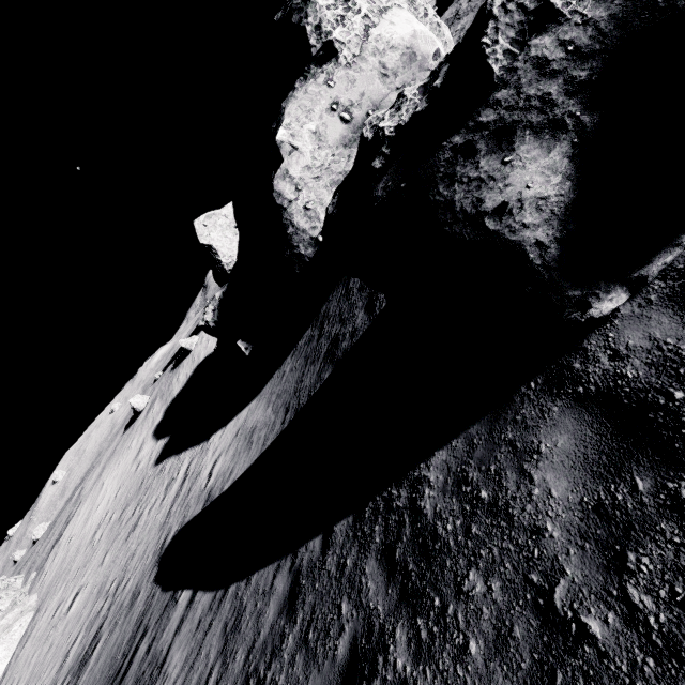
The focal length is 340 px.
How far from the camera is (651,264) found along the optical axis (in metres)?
3.02

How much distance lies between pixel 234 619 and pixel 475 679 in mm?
6719

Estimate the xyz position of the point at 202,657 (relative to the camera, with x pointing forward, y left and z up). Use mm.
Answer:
(7742, 3157, -7125)

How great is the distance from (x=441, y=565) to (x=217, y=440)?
773 inches

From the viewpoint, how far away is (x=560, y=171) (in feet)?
10.4

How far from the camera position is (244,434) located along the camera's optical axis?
56.4 feet

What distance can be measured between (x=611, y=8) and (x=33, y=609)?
4389 cm

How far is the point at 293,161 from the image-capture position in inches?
542

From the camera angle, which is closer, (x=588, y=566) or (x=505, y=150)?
(x=588, y=566)

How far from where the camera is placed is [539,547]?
276cm

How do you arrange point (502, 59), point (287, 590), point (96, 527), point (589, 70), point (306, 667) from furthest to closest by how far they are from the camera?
point (96, 527), point (287, 590), point (306, 667), point (502, 59), point (589, 70)

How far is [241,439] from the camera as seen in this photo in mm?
17141

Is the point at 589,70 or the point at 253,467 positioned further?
the point at 253,467

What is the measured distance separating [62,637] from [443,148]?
101 feet

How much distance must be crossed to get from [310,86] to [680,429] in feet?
53.7

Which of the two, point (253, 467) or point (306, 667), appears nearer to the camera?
point (306, 667)

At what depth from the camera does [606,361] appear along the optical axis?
310 cm

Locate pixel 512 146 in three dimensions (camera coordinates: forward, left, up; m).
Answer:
(3.43, -1.70, 1.97)

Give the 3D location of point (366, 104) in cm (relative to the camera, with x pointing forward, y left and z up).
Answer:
(1398, -98, 972)

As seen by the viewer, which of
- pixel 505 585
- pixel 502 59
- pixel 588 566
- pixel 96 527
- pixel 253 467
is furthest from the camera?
pixel 96 527

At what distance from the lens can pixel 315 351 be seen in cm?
1388

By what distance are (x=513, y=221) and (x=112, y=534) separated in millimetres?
31750

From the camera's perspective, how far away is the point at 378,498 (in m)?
5.20
